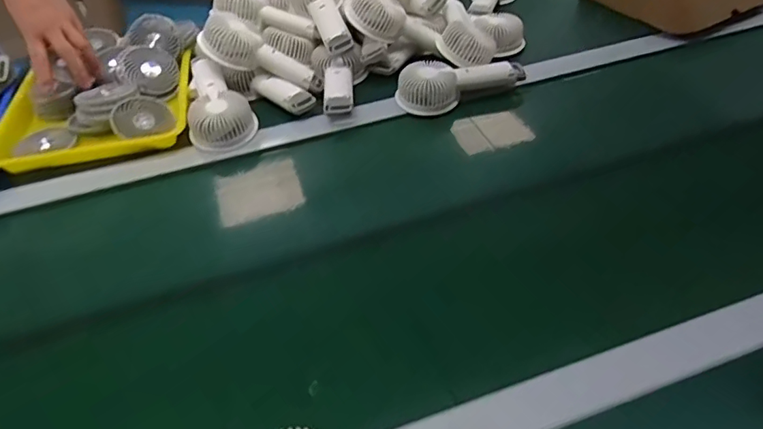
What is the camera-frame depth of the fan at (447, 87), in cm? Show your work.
Edges: (397, 79), (525, 78)
Actual size across the line of sight ≈ 18.2 cm
Size in pixels = √((525 − 397)² + (79 − 78)²) = 128 px
Focal length ≈ 510 px
Distance from the camera = focal length × actual size ÷ size in pixels = 510 × 18.2 ÷ 128 = 72.5 cm
